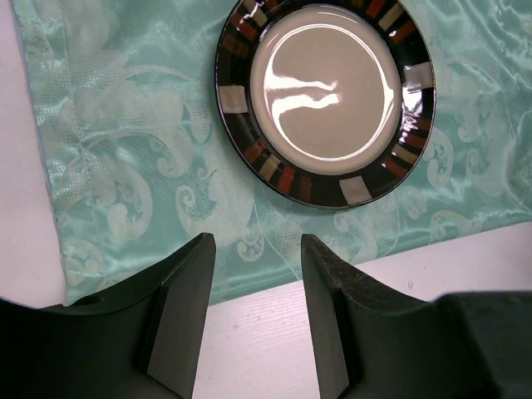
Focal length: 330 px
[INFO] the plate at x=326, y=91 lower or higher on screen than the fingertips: higher
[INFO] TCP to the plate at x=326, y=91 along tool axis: 0.199 metres
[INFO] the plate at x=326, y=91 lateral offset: 0.062 metres to the right
